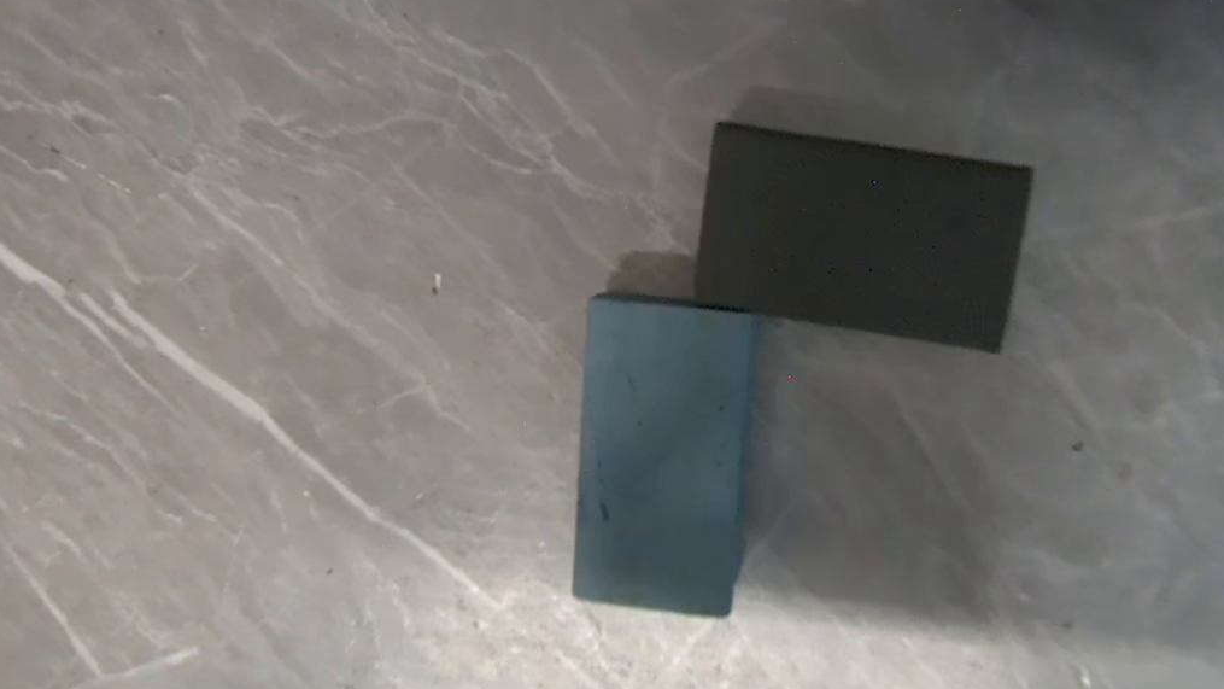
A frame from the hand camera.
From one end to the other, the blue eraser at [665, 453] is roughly 4.4 cm.
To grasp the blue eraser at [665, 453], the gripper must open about 2.5 cm.
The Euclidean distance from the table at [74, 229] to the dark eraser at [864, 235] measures 13.3 cm.
